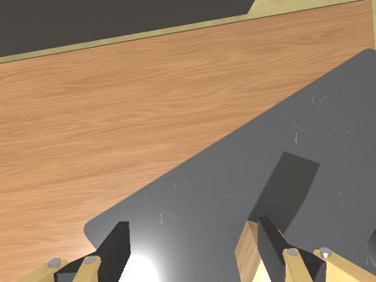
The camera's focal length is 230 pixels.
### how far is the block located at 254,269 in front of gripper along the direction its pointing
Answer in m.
0.103 meters

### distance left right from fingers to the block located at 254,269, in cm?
6.5 centimeters to the right

